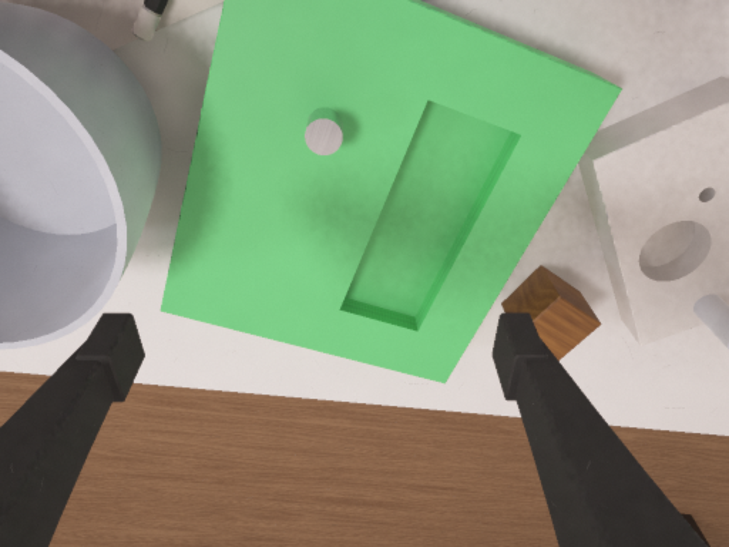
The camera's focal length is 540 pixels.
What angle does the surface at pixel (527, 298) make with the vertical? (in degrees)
0
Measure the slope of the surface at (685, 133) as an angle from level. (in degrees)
0
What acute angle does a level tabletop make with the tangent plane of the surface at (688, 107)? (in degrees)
90
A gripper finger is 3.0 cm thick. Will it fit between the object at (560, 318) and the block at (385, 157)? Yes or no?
No
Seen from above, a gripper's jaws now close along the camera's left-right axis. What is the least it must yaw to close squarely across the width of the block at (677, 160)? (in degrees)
22
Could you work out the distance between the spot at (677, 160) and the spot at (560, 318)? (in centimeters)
9.2
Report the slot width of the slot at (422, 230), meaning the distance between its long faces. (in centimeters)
4.4
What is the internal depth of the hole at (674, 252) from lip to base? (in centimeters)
1.5
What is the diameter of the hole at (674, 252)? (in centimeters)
3.5
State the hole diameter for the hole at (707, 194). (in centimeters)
0.8
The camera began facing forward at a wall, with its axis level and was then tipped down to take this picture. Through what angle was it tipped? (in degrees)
58
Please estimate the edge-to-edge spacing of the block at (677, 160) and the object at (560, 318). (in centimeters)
1.8
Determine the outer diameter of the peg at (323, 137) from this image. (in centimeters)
1.5
